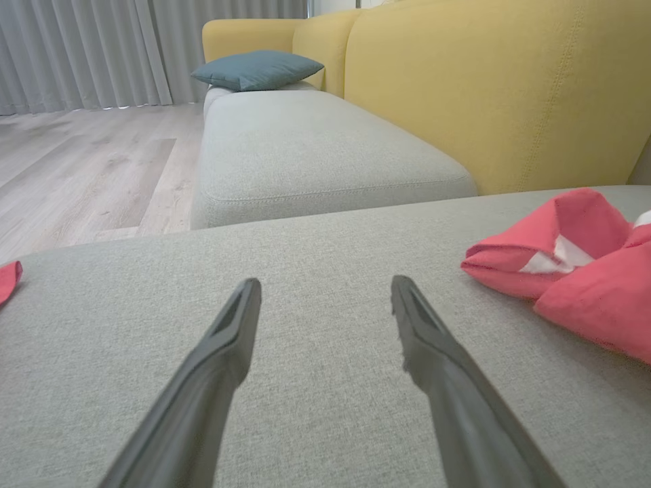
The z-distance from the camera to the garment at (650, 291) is 0.180 metres.
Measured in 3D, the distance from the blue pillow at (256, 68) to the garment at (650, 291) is 1.653 metres.
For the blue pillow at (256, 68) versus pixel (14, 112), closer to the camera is the blue pillow at (256, 68).
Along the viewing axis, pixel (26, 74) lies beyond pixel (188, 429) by 2.818 metres.
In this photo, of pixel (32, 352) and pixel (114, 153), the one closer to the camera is pixel (32, 352).
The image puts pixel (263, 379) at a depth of 0.207 metres.
